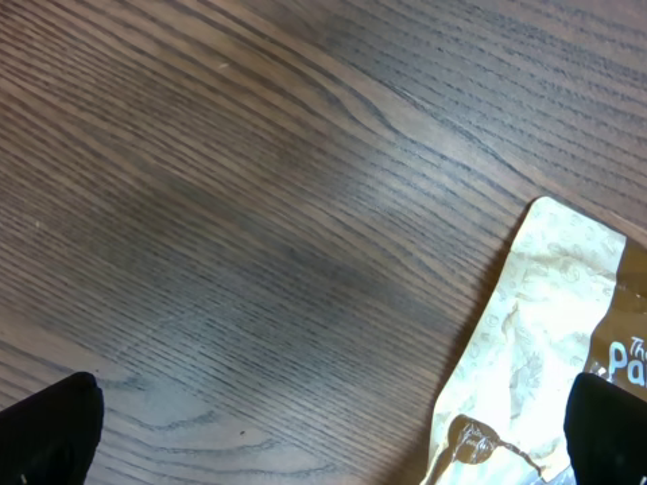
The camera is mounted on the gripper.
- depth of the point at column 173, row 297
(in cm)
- 19.3 cm
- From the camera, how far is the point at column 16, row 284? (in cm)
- 19.2 cm
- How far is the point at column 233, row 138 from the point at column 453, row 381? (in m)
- 0.143 m
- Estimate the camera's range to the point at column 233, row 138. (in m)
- 0.180 m
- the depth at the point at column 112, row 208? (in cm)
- 18.5 cm
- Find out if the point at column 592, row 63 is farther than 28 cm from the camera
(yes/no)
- no
